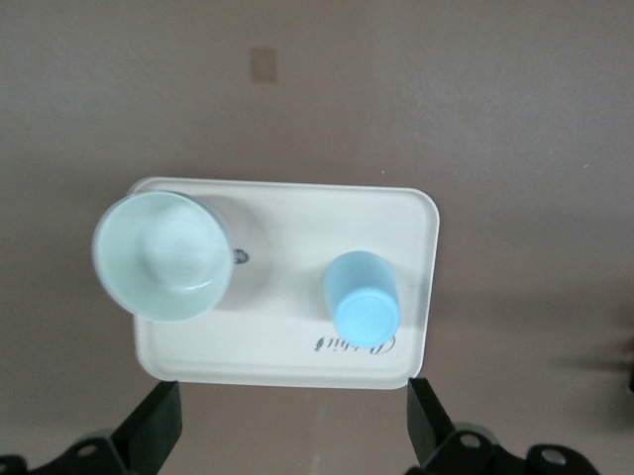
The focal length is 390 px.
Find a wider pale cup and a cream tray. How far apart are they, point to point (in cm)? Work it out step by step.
Wider pale cup: pixel (163, 255), depth ≈ 37.0 cm
Cream tray: pixel (287, 217), depth ≈ 38.2 cm
Gap across the image ≈ 12.5 cm
Depth gap = 38.2 − 37.0 = 1.2 cm
Distance = √(gap across the image² + depth gap²) = √(12.5² + 1.2²) = 12.6 cm
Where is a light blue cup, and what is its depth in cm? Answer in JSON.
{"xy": [362, 297], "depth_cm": 31.8}
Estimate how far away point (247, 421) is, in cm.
43.8
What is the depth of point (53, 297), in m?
0.399
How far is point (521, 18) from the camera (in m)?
0.340
